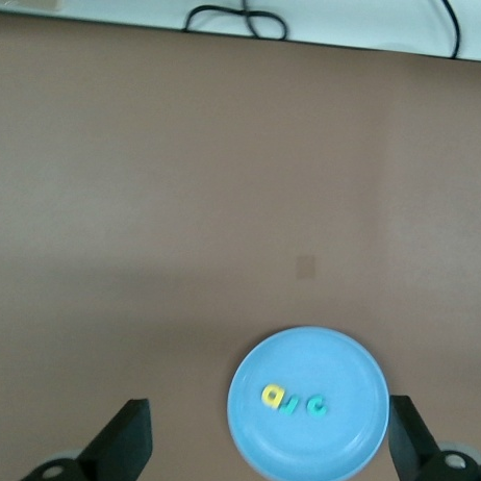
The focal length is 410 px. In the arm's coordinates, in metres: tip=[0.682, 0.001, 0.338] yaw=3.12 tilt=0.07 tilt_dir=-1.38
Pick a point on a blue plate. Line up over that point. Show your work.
Blue plate: at (309, 396)
Spot straight below the gripper: (294, 298)
Error right in the image ≈ 0.017 m
Error up in the image ≈ -0.125 m
Image right, in the arm's axes = (cos(yaw), sin(yaw)) = (cos(3.12), sin(3.12)) = (-1.000, 0.022)
Image up, in the arm's axes = (-sin(yaw), cos(yaw)) = (-0.022, -1.000)
Move = error right × image right + error up × image up = 0.017 × (-1.000, 0.022) + (-0.125) × (-0.022, -1.000) = (-0.014, 0.125) m
Target = tip + move = (0.682, 0.001) + (-0.014, 0.125) = (0.668, 0.126) m
Length of the move = √((-0.014)² + 0.125²) = 0.126 m
Lined up before the move (within 0.02 m)? 0.126 ≥ 0.02, so no
